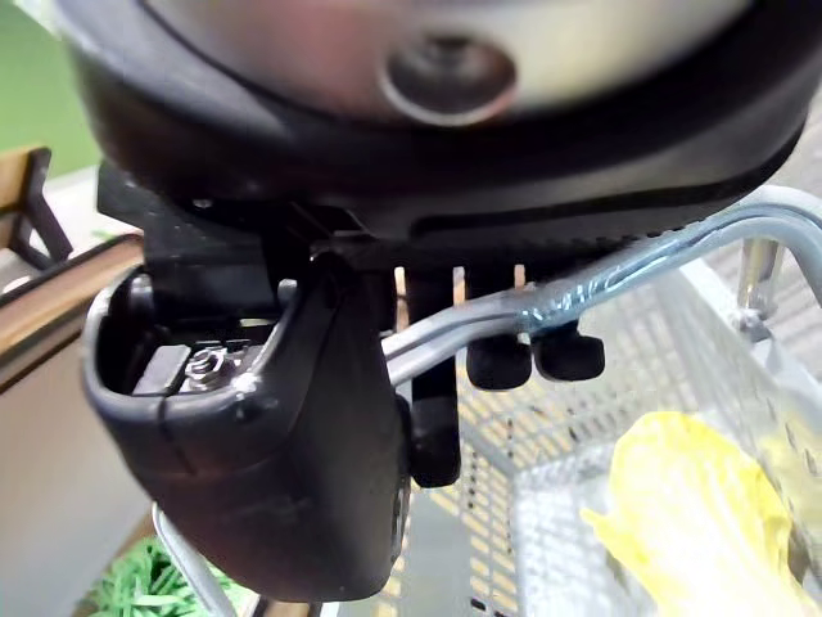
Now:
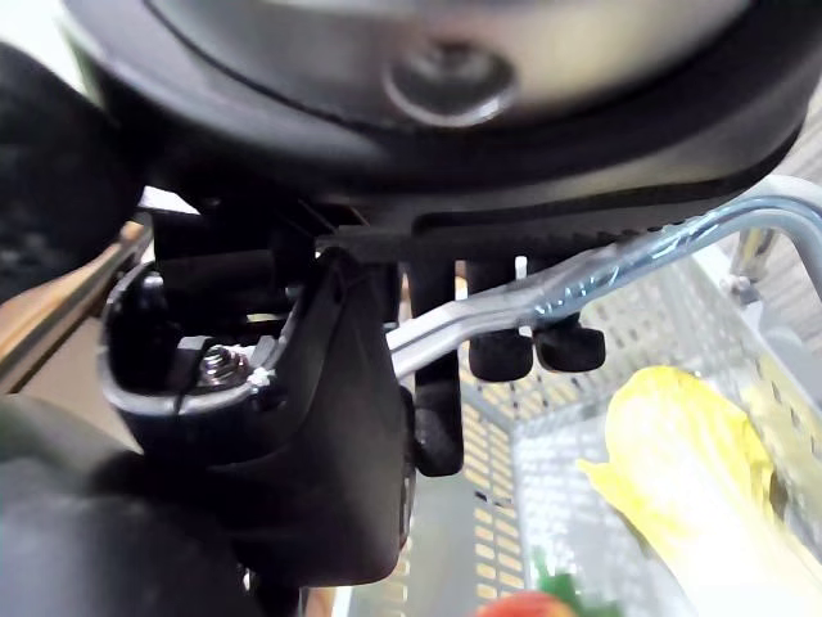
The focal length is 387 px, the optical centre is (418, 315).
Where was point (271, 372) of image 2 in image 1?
moved
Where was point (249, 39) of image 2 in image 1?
moved
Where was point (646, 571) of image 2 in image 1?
out of view
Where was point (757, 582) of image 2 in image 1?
out of view
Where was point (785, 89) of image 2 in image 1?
on the gripper
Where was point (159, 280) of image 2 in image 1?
moved
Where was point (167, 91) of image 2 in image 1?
moved
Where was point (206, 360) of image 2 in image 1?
on the gripper
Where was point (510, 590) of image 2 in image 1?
out of view
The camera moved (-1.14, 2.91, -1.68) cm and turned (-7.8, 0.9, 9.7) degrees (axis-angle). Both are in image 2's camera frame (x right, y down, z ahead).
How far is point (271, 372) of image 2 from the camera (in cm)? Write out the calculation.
In image 1: it moved, so can't triangulate
Depth ≈ 5.0 cm
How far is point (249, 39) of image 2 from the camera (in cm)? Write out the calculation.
In image 1: it moved, so can't triangulate
Depth ≈ 4.2 cm
